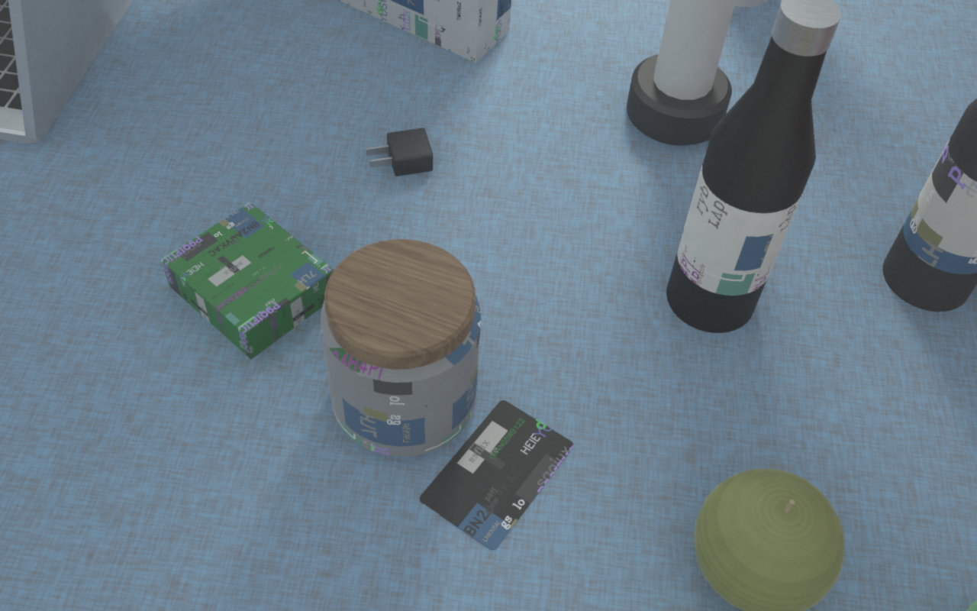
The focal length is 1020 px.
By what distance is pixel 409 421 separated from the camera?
566mm

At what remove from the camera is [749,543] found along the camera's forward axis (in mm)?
509

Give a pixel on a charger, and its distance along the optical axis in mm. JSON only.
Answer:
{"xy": [404, 153], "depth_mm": 735}

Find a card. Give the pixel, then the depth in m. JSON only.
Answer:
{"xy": [496, 474], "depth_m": 0.597}

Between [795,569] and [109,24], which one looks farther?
[109,24]

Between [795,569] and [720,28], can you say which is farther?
[720,28]

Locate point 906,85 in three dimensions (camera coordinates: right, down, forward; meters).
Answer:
(0.344, -0.181, 0.836)

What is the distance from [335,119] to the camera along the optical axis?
30.72 inches

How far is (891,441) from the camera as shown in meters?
0.62

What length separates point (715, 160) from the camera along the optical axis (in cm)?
57.4

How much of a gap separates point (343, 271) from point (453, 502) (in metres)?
0.15

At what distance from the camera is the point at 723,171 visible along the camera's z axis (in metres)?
0.57

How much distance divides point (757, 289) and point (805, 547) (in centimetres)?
19.0

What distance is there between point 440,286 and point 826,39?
9.17 inches

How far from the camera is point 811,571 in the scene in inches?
19.91

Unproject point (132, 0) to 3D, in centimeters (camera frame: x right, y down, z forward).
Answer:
(-29.9, -25.6, 85.6)

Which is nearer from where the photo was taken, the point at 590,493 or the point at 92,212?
the point at 590,493

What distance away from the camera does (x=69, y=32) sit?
74.0 centimetres

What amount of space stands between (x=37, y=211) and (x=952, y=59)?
737 mm
